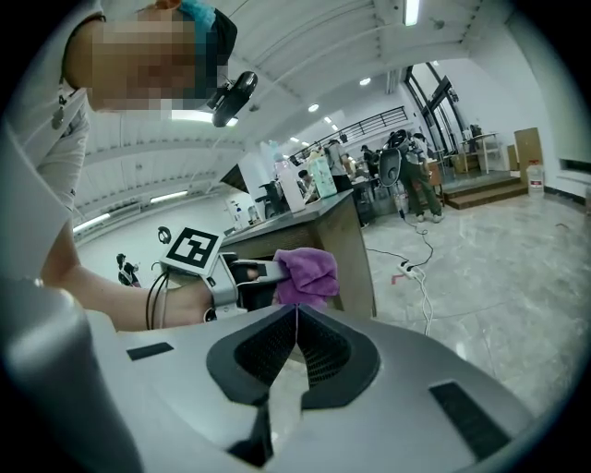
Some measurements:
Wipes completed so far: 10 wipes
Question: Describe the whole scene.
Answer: This is a large, bright indoor room with a shiny grey floor and a white ceiling with lights. A person close to the camera is using a hand-held device, with a counter beside them. Other people stand farther back, near some wooden steps and large windows.

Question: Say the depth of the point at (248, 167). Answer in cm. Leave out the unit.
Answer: 365.0

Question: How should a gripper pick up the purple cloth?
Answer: Pinch a fold of the fabric and lift it slowly so it does not slip or snag.

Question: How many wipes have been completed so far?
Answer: 10 wipes have been completed so far.

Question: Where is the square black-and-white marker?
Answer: On the device by the person's hand

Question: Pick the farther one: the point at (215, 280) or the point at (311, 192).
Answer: point at (311, 192)

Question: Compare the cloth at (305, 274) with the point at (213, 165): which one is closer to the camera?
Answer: cloth at (305, 274)

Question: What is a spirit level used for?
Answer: A spirit level is used to check whether a surface is truly horizontal or vertical.

